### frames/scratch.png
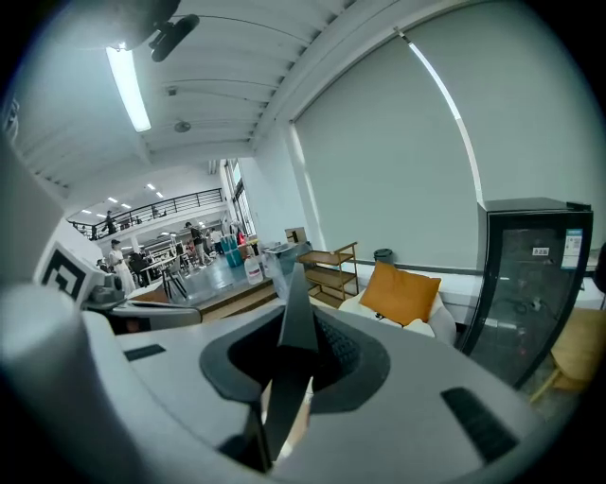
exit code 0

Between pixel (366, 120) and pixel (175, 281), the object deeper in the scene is pixel (175, 281).
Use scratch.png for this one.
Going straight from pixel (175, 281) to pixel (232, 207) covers 14 ft.
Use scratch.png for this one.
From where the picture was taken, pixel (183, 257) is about 15 ft away.
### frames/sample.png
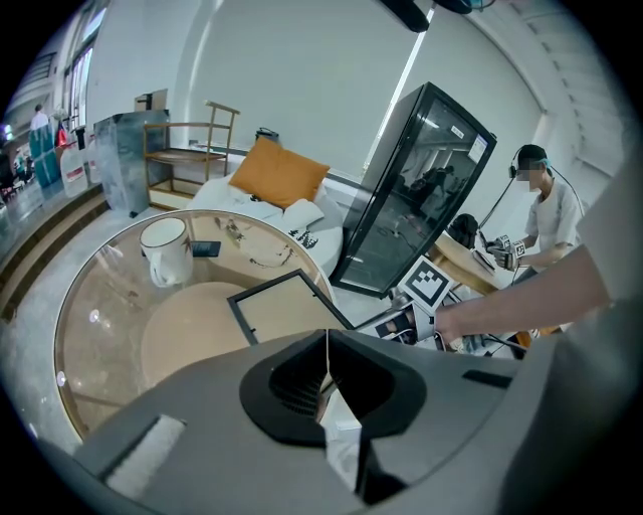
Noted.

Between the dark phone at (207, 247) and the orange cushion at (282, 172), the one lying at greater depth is the orange cushion.
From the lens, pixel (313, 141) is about 3 ft away.
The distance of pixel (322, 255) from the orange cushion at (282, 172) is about 2 ft.
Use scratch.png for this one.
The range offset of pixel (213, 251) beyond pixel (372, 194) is 13 ft.
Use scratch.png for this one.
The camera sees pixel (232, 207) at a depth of 19 ft.
